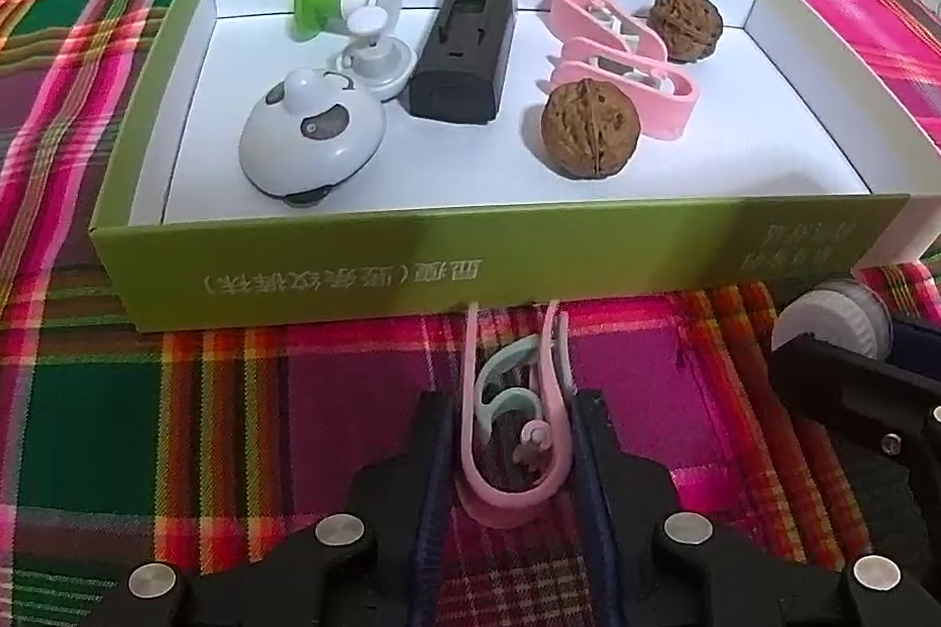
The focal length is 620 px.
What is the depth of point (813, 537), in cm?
12.1
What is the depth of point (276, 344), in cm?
13.2
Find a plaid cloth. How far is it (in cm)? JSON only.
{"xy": [4, 424], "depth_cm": 10.5}
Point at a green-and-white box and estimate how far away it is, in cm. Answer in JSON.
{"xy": [510, 260], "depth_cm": 13.0}
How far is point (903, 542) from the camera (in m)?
0.121
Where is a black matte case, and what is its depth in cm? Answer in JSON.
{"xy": [460, 61], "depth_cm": 17.8}
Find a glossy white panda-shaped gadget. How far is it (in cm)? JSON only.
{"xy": [307, 145], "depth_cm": 14.7}
